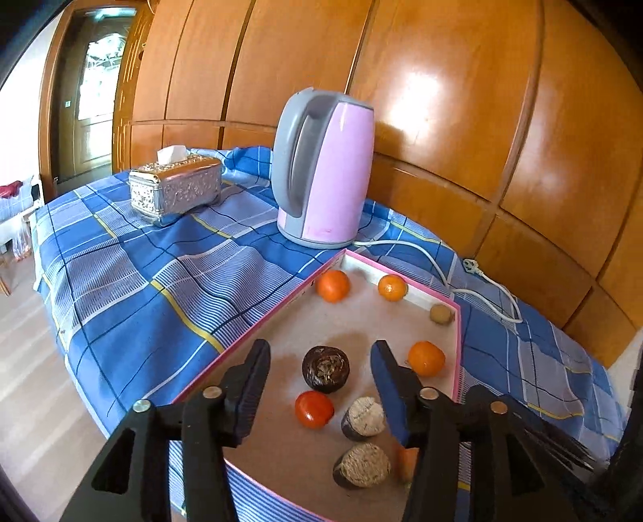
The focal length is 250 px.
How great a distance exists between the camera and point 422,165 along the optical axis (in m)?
0.459

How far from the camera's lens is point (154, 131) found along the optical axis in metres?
0.749

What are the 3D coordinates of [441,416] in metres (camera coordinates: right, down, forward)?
(0.039, 0.044, 0.063)

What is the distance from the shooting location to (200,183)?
411 millimetres

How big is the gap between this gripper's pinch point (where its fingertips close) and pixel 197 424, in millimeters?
82

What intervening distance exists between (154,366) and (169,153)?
1.263 ft

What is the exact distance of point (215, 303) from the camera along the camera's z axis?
24.9 centimetres

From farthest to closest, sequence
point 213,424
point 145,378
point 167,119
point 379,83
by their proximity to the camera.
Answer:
point 167,119 → point 379,83 → point 145,378 → point 213,424

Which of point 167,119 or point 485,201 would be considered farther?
point 167,119

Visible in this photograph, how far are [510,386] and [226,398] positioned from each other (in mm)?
369

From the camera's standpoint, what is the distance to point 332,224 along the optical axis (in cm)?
37.7

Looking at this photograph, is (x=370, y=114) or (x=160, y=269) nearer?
(x=160, y=269)

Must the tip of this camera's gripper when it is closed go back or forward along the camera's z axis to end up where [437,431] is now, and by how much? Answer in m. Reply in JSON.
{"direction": "back", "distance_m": 0.074}

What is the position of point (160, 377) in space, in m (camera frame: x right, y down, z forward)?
(-0.136, 0.085, 0.167)

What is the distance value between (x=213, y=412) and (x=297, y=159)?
0.333 m

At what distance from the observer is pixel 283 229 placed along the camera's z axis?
0.401m

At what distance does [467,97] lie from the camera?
0.335 meters

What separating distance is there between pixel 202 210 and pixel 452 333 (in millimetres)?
482

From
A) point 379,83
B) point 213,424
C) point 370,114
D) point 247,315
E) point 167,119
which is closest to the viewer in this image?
point 213,424

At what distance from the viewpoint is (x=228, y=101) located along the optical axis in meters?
0.571

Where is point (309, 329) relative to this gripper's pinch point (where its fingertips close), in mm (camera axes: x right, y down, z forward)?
(-10, 18, 123)

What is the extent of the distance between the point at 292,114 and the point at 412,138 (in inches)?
12.60

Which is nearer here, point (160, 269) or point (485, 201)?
point (160, 269)

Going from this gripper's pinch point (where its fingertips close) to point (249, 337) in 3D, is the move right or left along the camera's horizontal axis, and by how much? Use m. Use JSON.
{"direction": "left", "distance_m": 0.059}

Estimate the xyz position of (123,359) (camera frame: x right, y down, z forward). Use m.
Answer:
(-0.181, 0.075, 0.166)

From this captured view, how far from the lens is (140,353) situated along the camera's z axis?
0.580 feet

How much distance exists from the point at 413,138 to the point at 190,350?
54.3 centimetres
